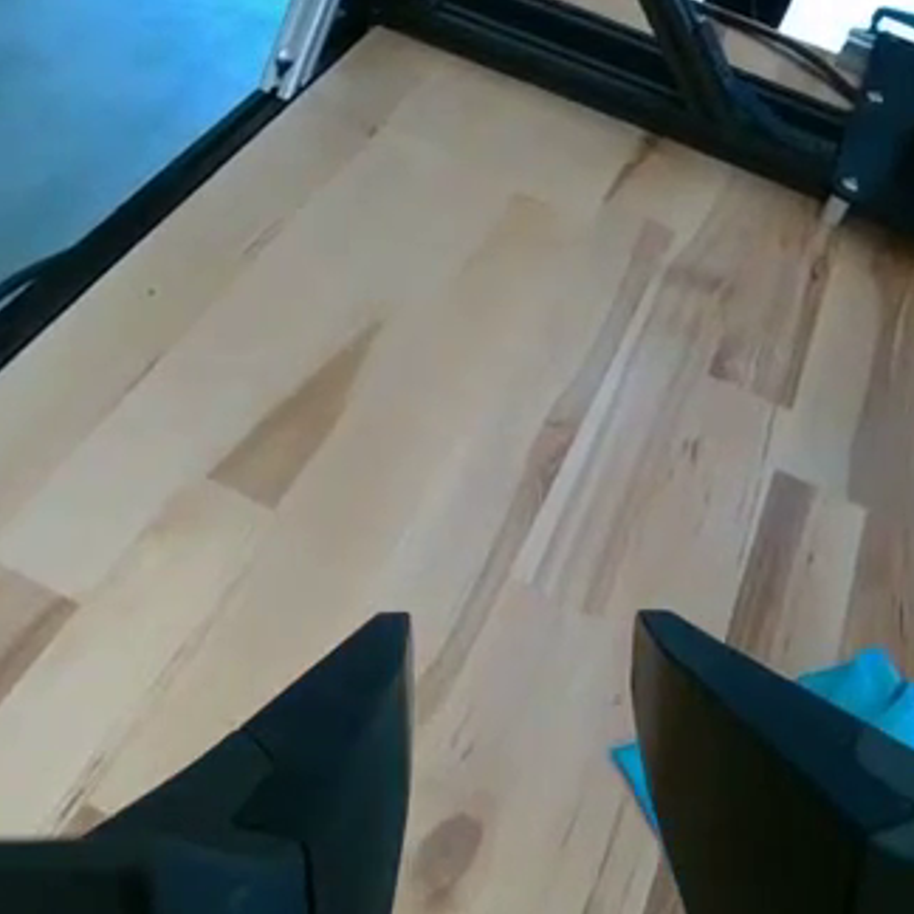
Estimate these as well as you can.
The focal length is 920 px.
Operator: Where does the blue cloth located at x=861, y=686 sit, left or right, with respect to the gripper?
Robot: right
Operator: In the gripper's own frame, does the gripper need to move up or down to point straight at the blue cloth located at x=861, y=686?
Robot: down
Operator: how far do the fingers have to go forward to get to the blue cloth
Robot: approx. 19.5 cm
